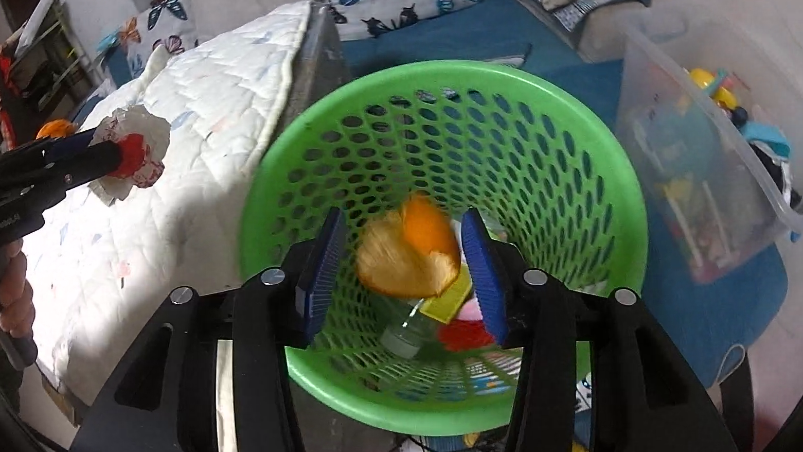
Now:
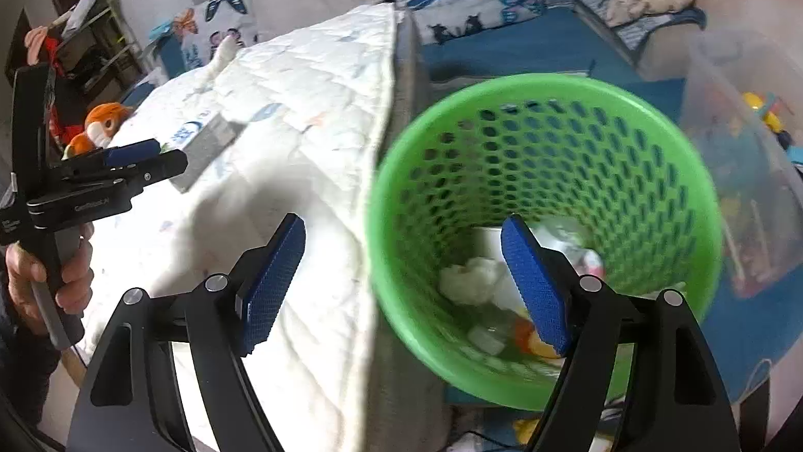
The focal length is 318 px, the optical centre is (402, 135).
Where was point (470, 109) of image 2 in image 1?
[352, 105]
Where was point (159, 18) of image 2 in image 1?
[106, 29]
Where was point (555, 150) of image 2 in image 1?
[458, 141]
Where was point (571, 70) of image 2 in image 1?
[506, 56]
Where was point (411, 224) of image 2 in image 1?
[297, 227]
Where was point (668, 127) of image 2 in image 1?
[582, 111]
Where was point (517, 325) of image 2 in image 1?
[432, 327]
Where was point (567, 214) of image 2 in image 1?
[487, 208]
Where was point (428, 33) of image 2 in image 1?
[362, 27]
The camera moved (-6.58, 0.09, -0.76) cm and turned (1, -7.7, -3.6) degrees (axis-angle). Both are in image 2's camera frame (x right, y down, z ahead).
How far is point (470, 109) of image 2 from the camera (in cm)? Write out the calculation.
Match in image 1: (352, 105)
Lens distortion: small
Corrected for the turn = (352, 105) rotated by (-1, 7.7, 3.6) degrees = (397, 109)
Disparity in x = 397 - 470 = -73 px
Pixels from centre = 397 - 402 = -5 px
Depth = (focal length × move right - pixels from centre × move ahead) / disparity = (318 × (-6.58) - (-5) × (-0.76)) / (-73) = (-2092.44 - 3.8) / (-73) = -2096.24 / (-73) = 28.7 cm
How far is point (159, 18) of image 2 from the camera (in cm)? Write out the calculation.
Match in image 1: (106, 29)
Lens distortion: too large to triangulate
Estimated depth ≈ 144.3 cm
